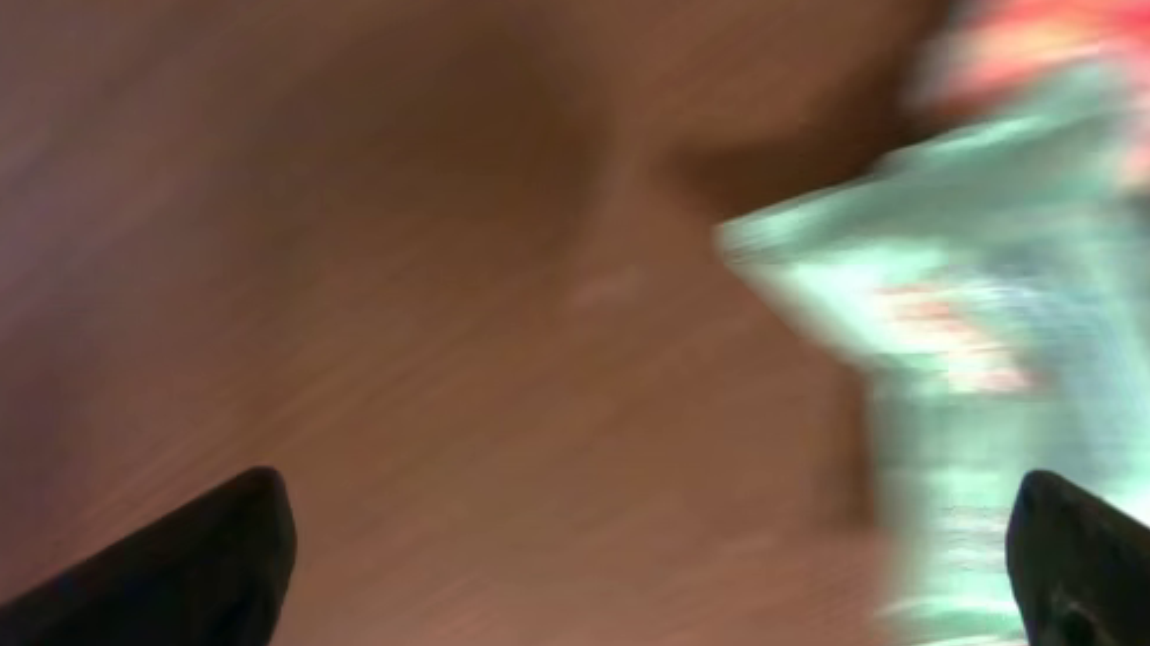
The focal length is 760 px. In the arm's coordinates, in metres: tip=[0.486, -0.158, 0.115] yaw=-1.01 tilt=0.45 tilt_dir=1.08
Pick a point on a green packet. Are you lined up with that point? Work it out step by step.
Green packet: pixel (1001, 331)
Going straight down, the gripper lands at: (744, 341)
Error right in the picture ~ 0.063 m
Error up in the picture ~ 0.009 m
Picture right, in the arm's axes = (cos(yaw), sin(yaw)) = (cos(-1.01), sin(-1.01)) = (0.532, -0.847)
Picture up, in the arm's axes = (-sin(yaw), cos(yaw)) = (0.847, 0.532)
Move = error right * picture right + error up * picture up = 0.063 * (0.532, -0.847) + 0.009 * (0.847, 0.532) = (0.041, -0.049) m
New position = tip + move = (0.486, -0.158) + (0.041, -0.049) = (0.527, -0.207) m
Distance to move = sqrt(0.041**2 + (-0.049)**2) = 0.064 m
Lined up (within 0.02 m)? 0.064 >= 0.02, so no
